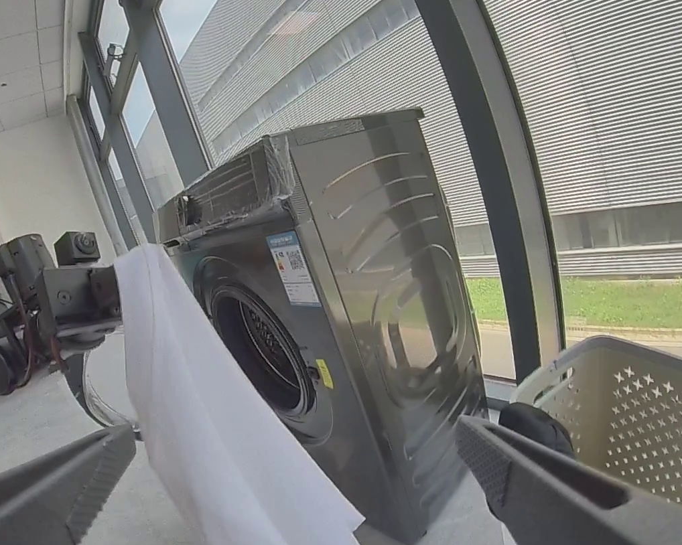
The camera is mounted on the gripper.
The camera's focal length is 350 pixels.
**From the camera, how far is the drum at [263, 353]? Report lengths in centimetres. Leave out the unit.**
88.4

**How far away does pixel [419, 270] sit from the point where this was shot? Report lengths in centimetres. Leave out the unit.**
64.4

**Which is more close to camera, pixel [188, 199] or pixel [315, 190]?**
pixel [315, 190]

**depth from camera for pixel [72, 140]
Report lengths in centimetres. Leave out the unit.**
346.7

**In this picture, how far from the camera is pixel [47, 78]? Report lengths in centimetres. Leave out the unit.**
255.9

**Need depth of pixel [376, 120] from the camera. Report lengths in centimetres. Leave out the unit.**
56.9

